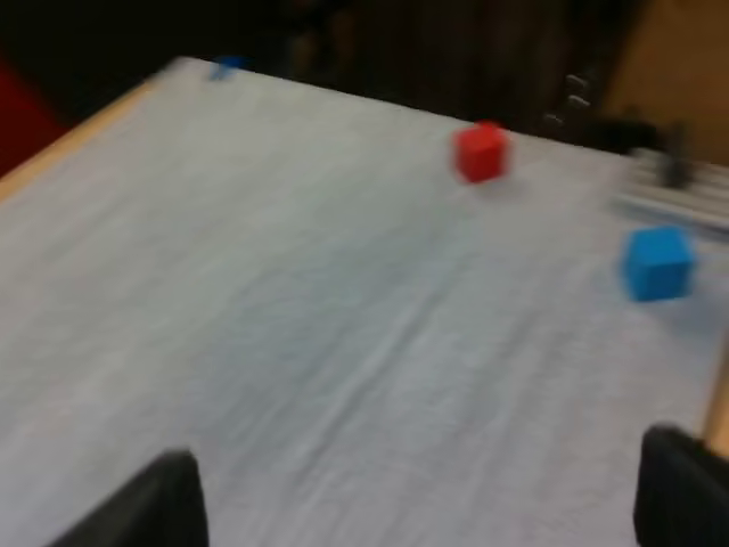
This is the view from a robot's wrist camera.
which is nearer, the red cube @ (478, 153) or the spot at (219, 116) The red cube @ (478, 153) is in front.
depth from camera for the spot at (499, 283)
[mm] Estimated at 493 mm.
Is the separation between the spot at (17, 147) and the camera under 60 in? Yep
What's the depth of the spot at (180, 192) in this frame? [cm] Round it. 59 cm or so.
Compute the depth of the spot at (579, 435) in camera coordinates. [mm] Looks like 409 mm.
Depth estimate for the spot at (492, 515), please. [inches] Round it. The spot at (492, 515) sits about 15 in away.
